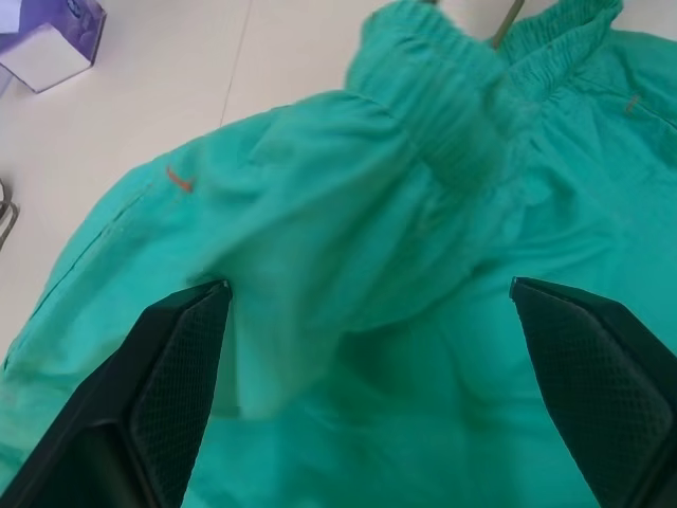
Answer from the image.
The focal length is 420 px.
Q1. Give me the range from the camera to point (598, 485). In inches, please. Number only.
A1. 2.9

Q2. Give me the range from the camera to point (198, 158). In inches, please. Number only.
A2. 5.0

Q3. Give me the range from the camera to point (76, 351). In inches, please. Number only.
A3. 5.4

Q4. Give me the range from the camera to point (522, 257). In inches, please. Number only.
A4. 7.7

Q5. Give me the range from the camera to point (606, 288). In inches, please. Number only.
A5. 7.4

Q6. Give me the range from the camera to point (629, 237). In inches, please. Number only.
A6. 7.6

